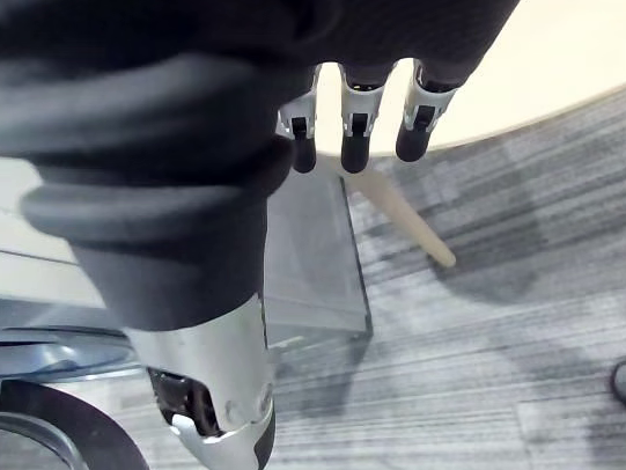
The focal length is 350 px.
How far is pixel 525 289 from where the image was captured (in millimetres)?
506

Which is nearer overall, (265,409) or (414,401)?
(265,409)

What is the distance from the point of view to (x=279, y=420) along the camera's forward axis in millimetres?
691

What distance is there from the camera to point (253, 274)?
91 mm

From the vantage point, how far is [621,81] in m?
0.152

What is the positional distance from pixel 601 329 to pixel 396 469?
36.4cm

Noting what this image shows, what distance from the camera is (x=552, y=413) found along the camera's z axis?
455 mm

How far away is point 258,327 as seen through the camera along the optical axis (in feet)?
0.351

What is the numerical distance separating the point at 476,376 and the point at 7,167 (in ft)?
1.945

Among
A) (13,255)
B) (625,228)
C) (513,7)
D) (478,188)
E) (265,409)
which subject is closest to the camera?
(513,7)

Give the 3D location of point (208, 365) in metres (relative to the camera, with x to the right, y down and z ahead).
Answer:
(-0.029, 0.037, 0.098)

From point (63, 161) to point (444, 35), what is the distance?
0.242 ft

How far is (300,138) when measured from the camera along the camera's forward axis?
0.137 metres

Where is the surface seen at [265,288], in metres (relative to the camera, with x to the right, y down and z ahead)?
(-0.058, 0.065, 0.421)

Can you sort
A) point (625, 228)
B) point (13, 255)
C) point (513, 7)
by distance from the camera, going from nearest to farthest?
point (513, 7) → point (13, 255) → point (625, 228)

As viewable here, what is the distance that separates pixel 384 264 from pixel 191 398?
0.561 m

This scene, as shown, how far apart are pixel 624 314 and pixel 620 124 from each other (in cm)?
26.9

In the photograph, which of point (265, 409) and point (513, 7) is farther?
point (265, 409)

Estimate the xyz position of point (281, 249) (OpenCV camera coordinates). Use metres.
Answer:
(-0.043, 0.020, 0.481)

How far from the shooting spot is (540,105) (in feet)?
0.554

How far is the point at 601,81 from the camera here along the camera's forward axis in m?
0.157

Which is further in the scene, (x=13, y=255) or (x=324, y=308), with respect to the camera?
(x=324, y=308)

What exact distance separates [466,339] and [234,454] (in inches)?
19.50
